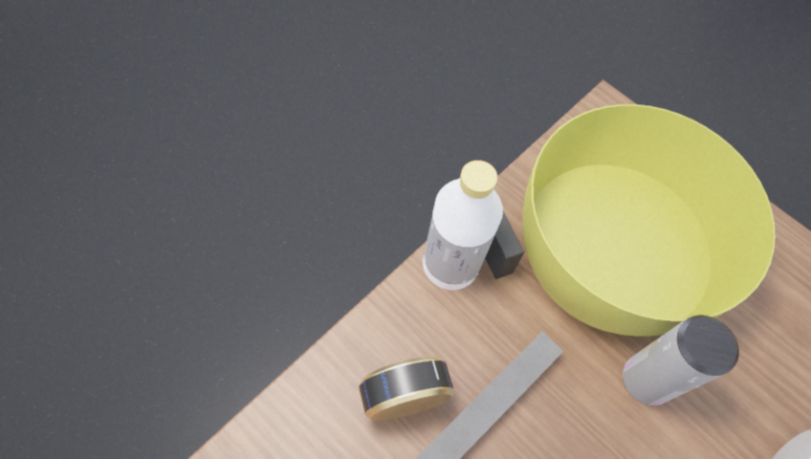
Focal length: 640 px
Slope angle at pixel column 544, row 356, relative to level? 0°
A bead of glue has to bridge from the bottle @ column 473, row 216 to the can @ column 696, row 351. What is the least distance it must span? 177 mm
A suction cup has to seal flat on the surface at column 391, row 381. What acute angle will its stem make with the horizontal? 68°
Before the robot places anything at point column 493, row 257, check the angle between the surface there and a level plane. 90°
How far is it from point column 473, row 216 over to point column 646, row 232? 274 mm
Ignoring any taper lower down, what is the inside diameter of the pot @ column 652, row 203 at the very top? 241 mm
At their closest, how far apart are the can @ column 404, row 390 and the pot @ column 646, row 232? 134 mm
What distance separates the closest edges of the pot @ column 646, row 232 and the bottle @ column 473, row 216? 38 mm
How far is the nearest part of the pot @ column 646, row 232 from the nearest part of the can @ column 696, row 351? 4 mm
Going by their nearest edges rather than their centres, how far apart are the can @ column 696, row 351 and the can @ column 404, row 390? 181 mm
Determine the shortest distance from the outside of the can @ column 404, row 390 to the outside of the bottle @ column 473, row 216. 91 mm
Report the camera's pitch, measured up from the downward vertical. 27°
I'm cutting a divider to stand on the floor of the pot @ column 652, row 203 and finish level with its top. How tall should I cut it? 95 mm
